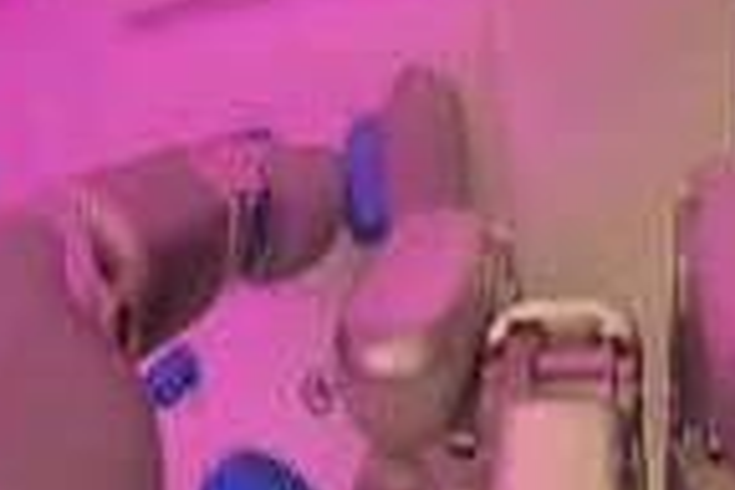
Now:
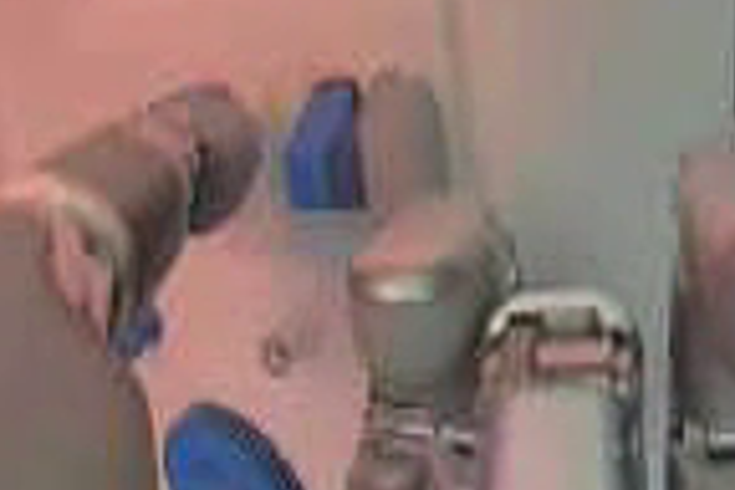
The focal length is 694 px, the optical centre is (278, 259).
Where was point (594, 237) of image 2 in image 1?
[607, 262]
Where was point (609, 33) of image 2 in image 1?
[633, 68]
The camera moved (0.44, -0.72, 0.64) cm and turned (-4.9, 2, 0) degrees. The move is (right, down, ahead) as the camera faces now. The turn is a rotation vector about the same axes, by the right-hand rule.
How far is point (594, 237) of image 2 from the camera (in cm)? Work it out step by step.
Same point in image 1: (607, 262)
Lens distortion: too large to triangulate
Estimated depth ~ 13.3 cm
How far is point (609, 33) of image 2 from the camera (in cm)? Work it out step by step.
Same point in image 1: (633, 68)
Lens distortion: too large to triangulate
Estimated depth ~ 11.6 cm
